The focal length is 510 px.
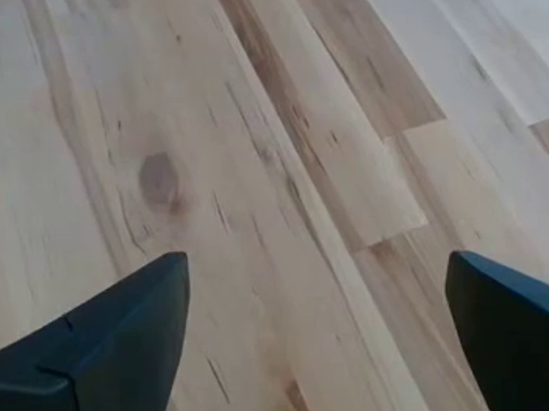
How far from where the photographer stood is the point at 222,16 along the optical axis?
273mm

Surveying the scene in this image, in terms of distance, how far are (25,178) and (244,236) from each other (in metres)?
0.095

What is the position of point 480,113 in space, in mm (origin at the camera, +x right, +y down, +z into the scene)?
(114, -51, 276)

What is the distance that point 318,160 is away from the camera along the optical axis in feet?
0.795

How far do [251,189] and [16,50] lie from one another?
0.132m

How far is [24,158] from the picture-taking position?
0.706 feet

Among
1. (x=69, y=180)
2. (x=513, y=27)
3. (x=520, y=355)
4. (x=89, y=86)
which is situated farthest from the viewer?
(x=513, y=27)

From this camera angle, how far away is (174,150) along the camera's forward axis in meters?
0.230

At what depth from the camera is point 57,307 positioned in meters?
0.191

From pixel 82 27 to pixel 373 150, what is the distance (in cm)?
16.0

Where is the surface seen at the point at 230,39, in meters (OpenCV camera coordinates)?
(-0.023, -0.089, 0.267)

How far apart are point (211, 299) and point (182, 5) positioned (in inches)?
6.44

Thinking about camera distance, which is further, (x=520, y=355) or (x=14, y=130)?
(x=14, y=130)

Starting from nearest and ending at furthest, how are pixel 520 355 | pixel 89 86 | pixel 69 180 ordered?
pixel 520 355 < pixel 69 180 < pixel 89 86

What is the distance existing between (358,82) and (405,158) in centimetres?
5.0

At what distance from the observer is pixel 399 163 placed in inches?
9.85

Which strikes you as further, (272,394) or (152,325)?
(272,394)

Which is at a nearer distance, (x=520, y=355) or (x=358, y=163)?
(x=520, y=355)

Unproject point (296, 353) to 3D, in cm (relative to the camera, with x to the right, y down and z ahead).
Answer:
(0.9, 5.8, 20.0)

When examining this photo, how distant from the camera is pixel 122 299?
0.081m

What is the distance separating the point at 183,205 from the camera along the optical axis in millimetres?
219

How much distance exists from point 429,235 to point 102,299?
7.21 inches

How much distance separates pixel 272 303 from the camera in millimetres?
207
